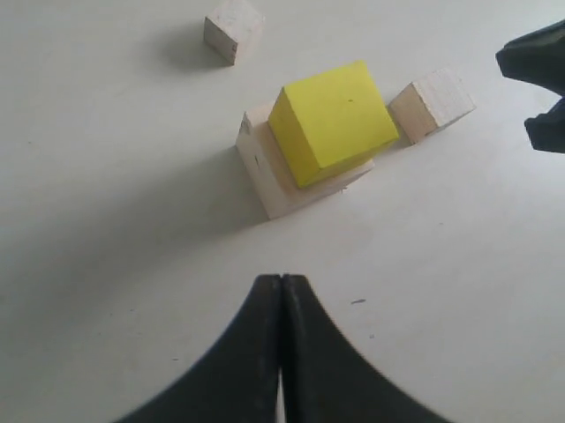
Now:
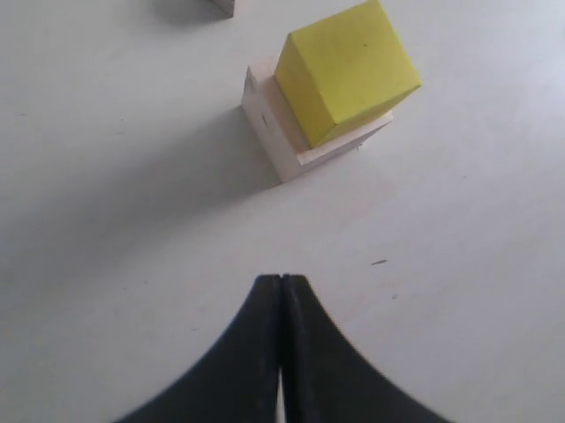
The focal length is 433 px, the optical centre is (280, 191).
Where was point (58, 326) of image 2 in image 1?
[44, 348]
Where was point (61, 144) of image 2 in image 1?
[63, 173]
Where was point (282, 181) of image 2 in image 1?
[270, 218]
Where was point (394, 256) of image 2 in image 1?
[372, 295]
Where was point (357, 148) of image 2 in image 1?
[342, 191]
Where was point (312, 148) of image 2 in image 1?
[300, 189]
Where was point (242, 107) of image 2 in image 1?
[236, 148]
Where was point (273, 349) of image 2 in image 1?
on the gripper
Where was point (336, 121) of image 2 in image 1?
[321, 166]
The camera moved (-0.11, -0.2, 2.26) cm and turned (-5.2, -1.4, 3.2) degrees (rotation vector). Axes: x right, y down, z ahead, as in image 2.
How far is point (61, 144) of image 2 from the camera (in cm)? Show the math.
Match in image 1: (63, 173)
Lens distortion: small
With the camera's turn undone = (63, 173) rotated by (5.2, 1.4, -3.2) degrees = (73, 146)
Parallax in x = 73 - 61 = 12 px
Pixels from centre = 73 - 280 = -207 px
Depth = (focal length · move right - pixels from centre · move ahead) / parallax = (433 · (-0.11) - (-207) · 2.26) / 12 = (-47.63 - (-467.82)) / 12 = 420.19 / 12 = 35.0 cm
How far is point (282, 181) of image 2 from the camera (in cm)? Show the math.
Match in image 1: (270, 218)
Lens distortion: small
With the camera's turn undone = (270, 218) rotated by (5.2, 1.4, -3.2) degrees = (281, 179)
Parallax in y = 179 - 181 = -2 px, too small to triangulate
Depth ≈ 37.4 cm
